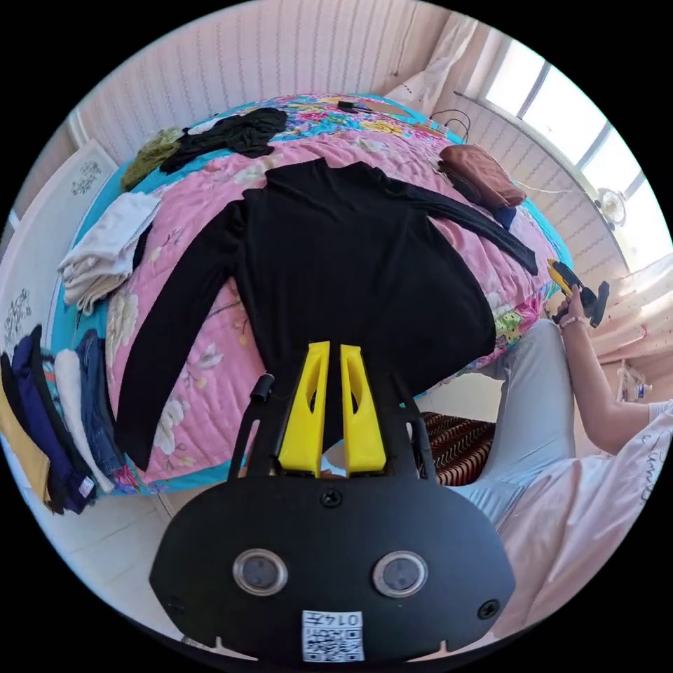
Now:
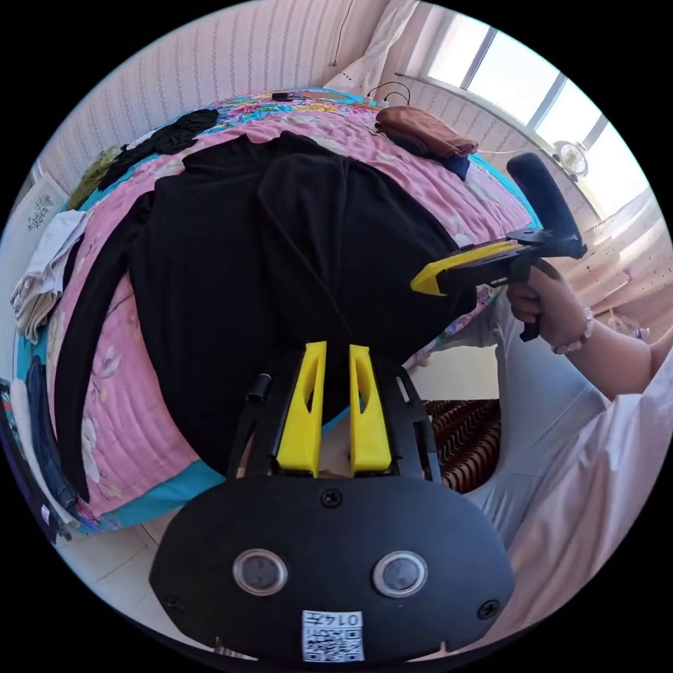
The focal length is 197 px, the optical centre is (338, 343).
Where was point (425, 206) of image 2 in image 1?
[471, 265]
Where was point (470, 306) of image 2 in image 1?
[490, 350]
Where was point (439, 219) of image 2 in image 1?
[478, 280]
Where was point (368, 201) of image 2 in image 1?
[429, 259]
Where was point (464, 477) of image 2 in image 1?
[452, 477]
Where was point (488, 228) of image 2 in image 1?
[517, 284]
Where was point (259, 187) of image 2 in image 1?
[344, 228]
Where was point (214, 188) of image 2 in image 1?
[304, 216]
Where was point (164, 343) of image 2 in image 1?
[273, 351]
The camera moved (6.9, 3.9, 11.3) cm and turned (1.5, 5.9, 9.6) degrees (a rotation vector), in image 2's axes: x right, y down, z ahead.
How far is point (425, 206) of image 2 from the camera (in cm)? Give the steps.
Same point in image 1: (471, 265)
Lens distortion: too large to triangulate
Estimated depth ≈ 28.7 cm
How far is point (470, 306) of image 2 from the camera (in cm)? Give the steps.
Same point in image 1: (490, 350)
Lens distortion: too large to triangulate
Estimated depth ≈ 28.8 cm
